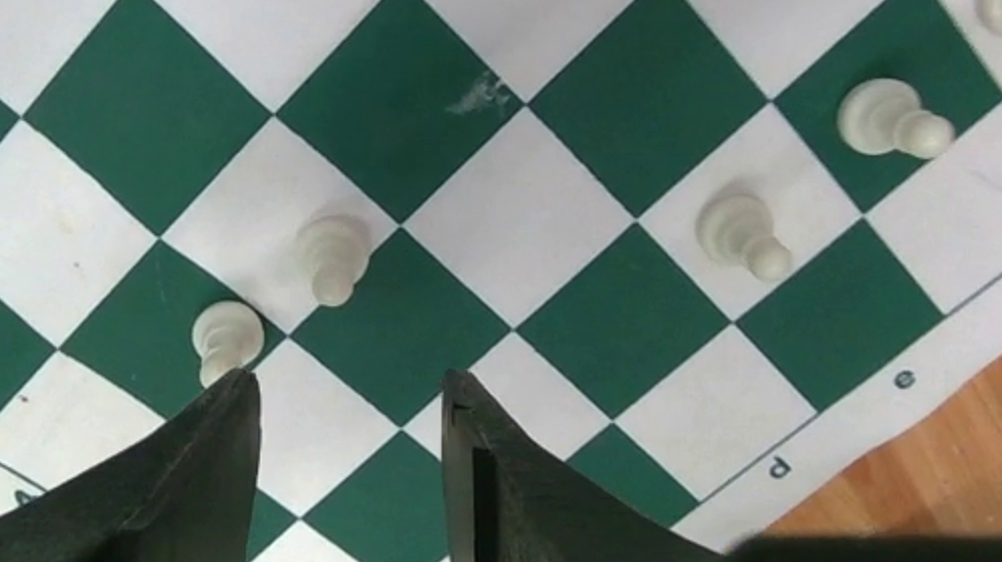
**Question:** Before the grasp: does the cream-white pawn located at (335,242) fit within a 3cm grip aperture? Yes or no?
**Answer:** yes

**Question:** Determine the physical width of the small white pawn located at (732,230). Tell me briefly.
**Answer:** The span of the small white pawn located at (732,230) from edge to edge is 1.4cm.

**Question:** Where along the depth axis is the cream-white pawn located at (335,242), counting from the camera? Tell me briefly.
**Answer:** Measured from the camera, the cream-white pawn located at (335,242) is 18.9cm away.

